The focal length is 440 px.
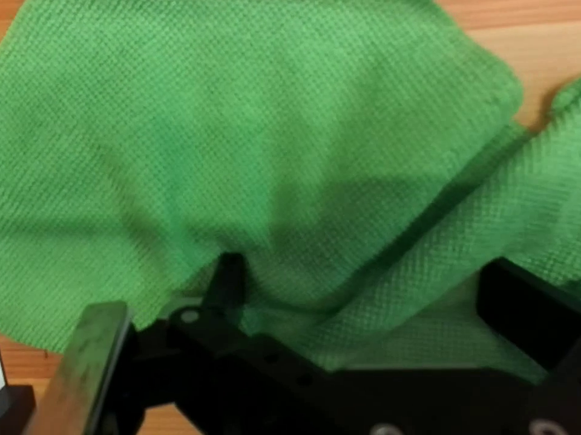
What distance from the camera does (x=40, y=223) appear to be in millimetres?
154

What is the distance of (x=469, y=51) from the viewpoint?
5.32 inches

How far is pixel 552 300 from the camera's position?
12.5 centimetres

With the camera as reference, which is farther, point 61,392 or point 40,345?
point 40,345

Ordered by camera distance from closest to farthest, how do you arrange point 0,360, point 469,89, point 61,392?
point 61,392 < point 469,89 < point 0,360

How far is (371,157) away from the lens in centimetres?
14.3

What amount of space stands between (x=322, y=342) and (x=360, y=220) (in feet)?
0.141

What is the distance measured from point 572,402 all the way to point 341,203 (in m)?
0.084

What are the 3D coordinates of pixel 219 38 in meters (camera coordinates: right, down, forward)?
(-0.023, -0.057, 0.142)

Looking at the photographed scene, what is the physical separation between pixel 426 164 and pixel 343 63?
1.62 inches

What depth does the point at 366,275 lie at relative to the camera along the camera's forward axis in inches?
5.95

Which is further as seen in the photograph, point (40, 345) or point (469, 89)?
point (40, 345)

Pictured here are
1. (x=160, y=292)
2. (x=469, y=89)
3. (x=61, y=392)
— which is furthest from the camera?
(x=160, y=292)

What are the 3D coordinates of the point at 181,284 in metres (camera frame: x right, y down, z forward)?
(-0.038, 0.024, 0.156)

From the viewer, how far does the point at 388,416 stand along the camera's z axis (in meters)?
0.072

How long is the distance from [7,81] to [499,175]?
16.1 cm

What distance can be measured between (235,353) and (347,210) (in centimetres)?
6.9

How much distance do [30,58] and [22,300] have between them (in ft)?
0.276

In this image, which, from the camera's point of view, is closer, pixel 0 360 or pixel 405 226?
pixel 405 226

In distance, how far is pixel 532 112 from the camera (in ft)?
0.470

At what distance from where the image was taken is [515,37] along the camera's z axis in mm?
138

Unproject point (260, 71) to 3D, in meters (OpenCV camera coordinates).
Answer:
(-0.010, -0.047, 0.143)

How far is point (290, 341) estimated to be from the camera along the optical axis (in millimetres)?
154
